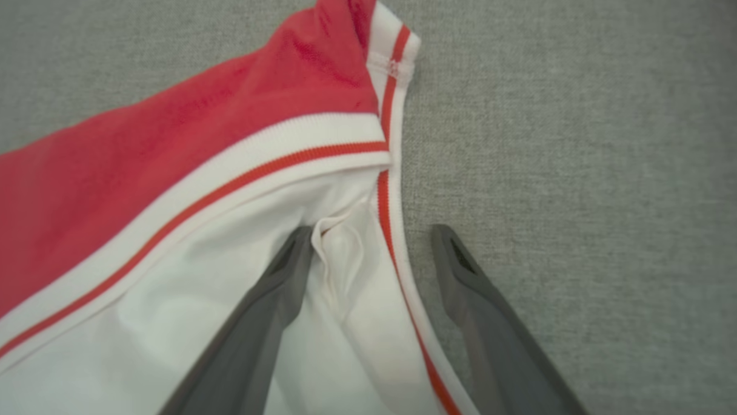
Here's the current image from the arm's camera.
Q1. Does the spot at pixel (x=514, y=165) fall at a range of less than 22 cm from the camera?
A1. yes

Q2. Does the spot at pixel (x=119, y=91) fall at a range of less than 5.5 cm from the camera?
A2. no

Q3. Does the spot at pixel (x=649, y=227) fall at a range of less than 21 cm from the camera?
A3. yes

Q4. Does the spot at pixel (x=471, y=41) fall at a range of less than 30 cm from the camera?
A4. yes

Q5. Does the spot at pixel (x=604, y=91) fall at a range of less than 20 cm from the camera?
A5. yes

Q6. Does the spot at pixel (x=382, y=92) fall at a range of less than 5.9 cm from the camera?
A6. no

